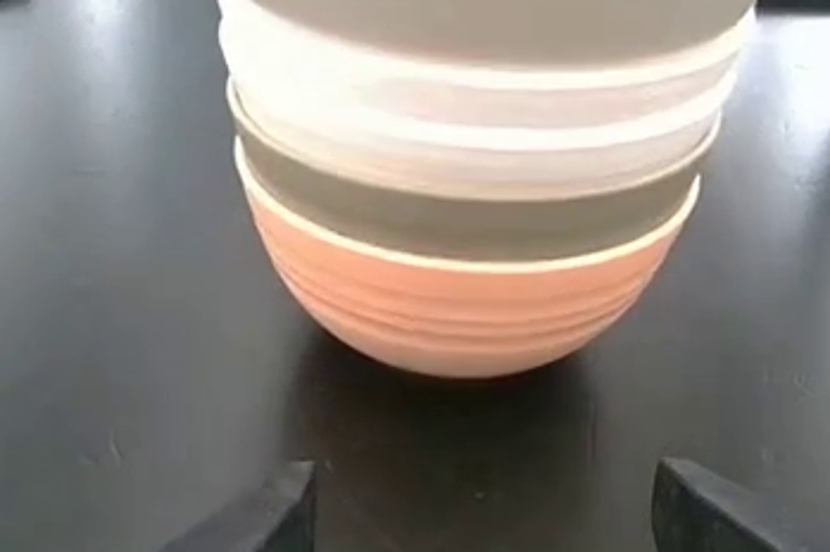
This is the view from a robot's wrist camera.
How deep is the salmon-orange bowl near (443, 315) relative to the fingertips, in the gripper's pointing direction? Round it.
4 inches
